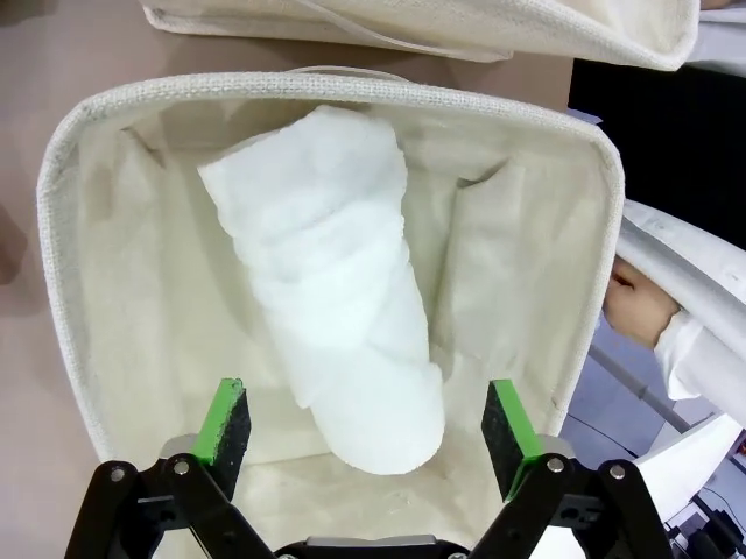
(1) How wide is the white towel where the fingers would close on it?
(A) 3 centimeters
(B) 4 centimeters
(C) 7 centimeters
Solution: C
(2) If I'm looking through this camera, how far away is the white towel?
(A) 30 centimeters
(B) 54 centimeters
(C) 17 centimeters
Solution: C
